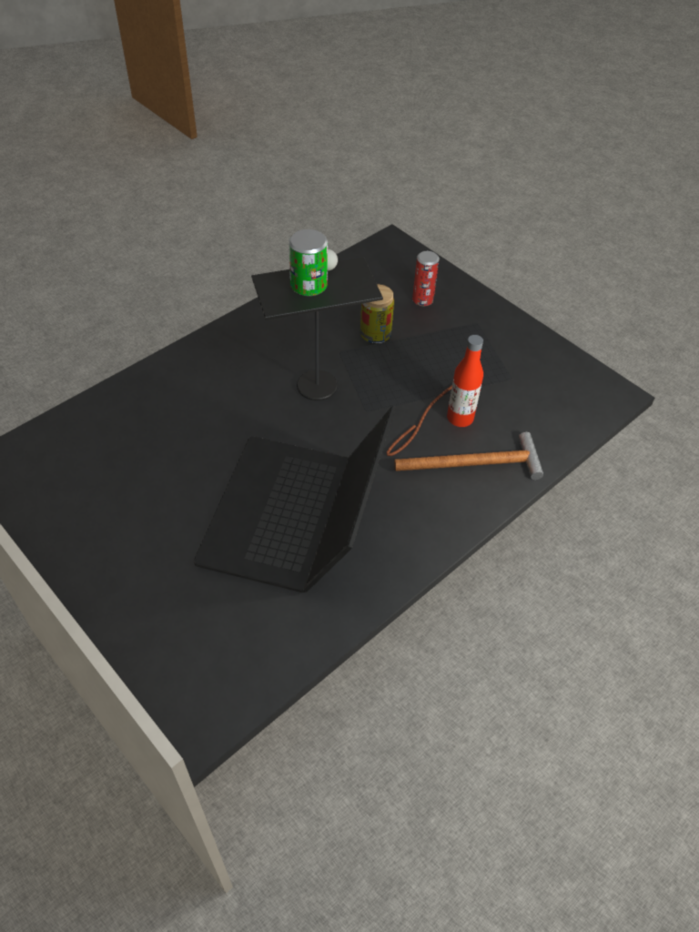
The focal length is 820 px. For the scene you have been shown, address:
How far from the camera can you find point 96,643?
1464 mm

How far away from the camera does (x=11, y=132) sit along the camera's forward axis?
3.849 meters

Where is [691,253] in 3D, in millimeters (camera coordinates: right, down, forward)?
(1424, -885, 3413)

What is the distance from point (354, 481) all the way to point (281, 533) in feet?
0.595

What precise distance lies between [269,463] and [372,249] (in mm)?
779

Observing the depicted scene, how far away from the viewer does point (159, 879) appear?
189.3 centimetres

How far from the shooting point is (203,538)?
1596 mm

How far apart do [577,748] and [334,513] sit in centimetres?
102.6

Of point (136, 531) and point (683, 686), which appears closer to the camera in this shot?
point (136, 531)

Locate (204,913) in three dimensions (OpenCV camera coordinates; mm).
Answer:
(-328, 1012, 1853)

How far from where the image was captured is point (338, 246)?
3.379m

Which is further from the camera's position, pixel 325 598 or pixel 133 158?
pixel 133 158

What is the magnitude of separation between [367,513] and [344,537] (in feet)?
0.784

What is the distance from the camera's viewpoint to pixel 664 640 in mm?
2307

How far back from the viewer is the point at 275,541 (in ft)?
5.223

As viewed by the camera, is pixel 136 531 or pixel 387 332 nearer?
pixel 136 531

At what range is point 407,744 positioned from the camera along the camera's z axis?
2103mm

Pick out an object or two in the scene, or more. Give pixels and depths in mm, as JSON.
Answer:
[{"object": "hammer", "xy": [480, 459], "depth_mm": 1721}]
